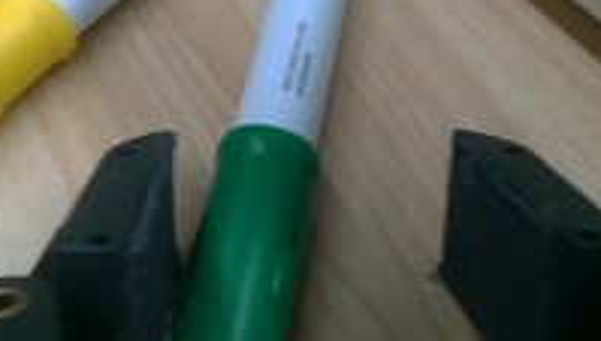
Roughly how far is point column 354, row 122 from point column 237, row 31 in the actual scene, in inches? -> Estimated: 1.2 in.
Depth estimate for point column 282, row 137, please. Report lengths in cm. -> Estimated at 10.5 cm.
